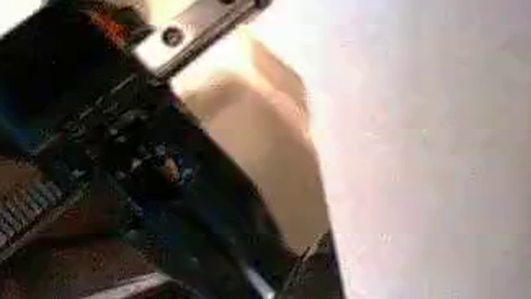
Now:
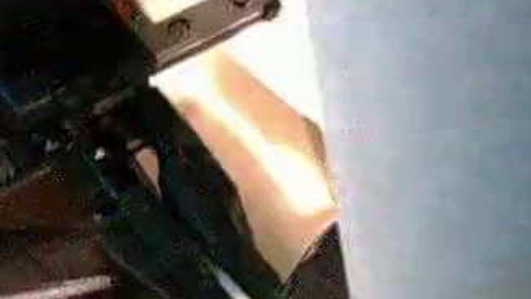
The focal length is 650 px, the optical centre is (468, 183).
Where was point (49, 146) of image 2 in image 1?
[77, 173]
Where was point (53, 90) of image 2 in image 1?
[61, 126]
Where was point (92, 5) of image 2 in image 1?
[87, 35]
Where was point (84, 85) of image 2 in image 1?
[88, 117]
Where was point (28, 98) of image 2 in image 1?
[40, 139]
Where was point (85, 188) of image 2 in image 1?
[116, 208]
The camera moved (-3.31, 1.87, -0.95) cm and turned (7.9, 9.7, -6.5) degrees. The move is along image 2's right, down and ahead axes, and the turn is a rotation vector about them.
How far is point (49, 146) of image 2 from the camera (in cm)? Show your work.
Same point in image 1: (77, 173)
Lens distortion: small
With the camera's turn undone = (77, 173) rotated by (-7.9, -9.7, 6.5) degrees = (-94, 210)
Disparity in x = -94 - 49 = -143 px
Pixels from centre = -94 - 468 = -562 px
Depth = (focal length * move right - pixels from centre * move ahead) / disparity = (650 * (-3.31) - (-562) * (-0.95)) / (-143) = (-2151.5 - 533.9) / (-143) = -2685.4 / (-143) = 18.8 cm
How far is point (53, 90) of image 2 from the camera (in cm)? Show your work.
Same point in image 1: (61, 126)
Lens distortion: small
With the camera's turn undone = (61, 126) rotated by (-7.9, -9.7, 6.5) degrees = (-102, 156)
Disparity in x = -102 - 53 = -155 px
Pixels from centre = -102 - 468 = -570 px
Depth = (focal length * move right - pixels from centre * move ahead) / disparity = (650 * (-3.31) - (-570) * (-0.95)) / (-155) = (-2151.5 - 541.5) / (-155) = -2693 / (-155) = 17.4 cm
